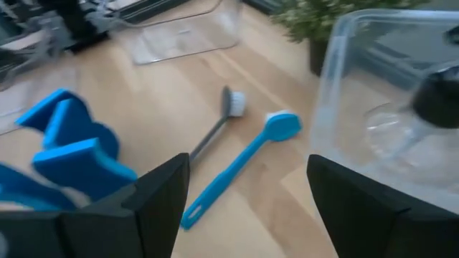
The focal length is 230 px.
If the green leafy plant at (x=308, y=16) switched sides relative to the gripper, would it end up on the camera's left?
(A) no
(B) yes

B

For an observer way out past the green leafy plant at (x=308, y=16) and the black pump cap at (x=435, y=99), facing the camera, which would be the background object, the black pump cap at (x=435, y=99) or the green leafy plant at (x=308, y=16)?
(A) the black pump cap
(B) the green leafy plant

A

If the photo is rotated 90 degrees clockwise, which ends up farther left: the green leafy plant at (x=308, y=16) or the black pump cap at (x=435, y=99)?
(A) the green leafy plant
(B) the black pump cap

B

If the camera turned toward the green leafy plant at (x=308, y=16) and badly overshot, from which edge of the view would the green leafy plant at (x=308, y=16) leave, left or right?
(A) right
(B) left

B

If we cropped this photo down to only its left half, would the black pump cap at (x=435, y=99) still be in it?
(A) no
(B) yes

A

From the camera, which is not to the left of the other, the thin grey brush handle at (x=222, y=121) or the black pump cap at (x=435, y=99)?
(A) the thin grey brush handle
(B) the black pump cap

B

